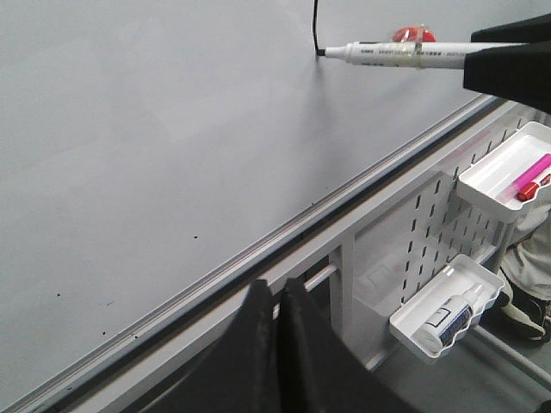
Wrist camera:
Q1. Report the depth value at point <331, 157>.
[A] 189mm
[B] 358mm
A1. [B]

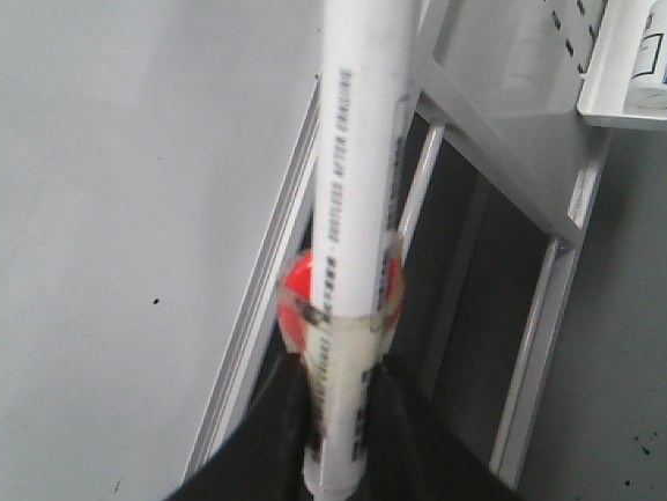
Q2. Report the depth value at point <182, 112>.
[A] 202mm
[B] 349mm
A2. [A]

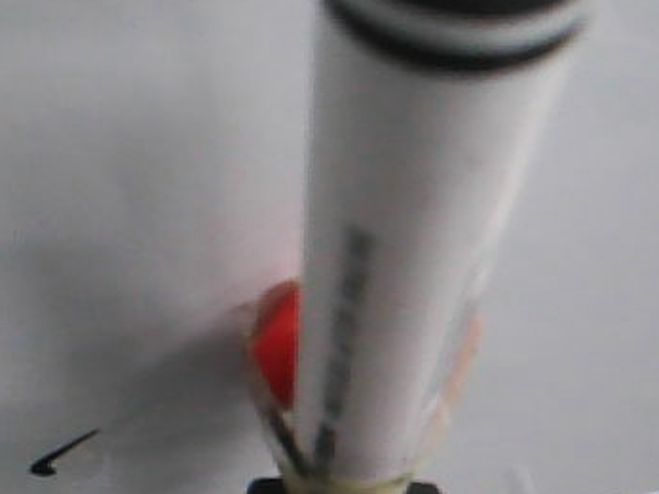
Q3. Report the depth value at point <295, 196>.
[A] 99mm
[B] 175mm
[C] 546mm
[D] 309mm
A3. [A]

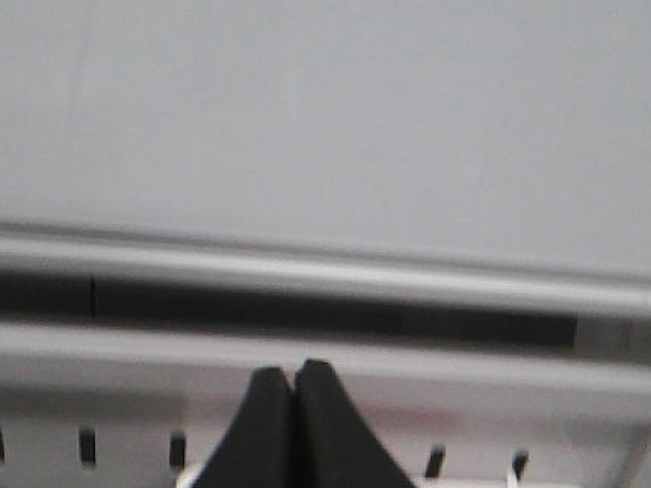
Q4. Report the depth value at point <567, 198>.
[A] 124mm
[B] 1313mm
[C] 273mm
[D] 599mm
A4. [C]

